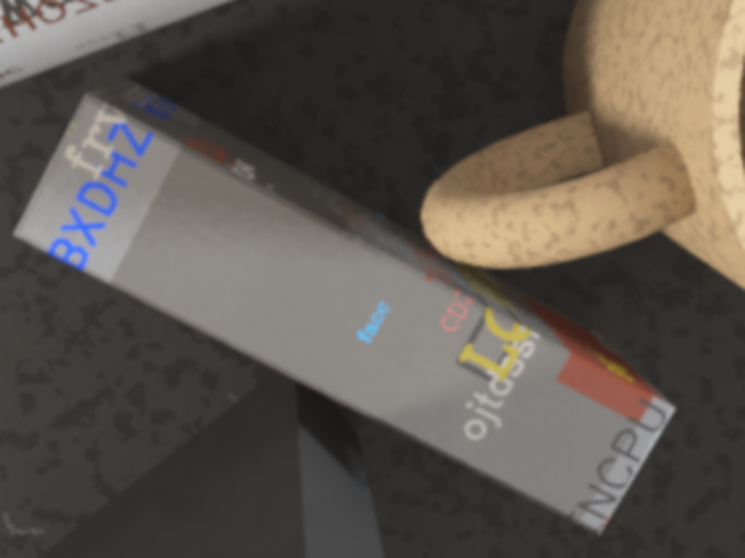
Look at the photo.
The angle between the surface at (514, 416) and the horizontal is 0 deg.
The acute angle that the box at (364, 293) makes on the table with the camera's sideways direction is 29 deg.
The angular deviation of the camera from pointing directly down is 12 deg.
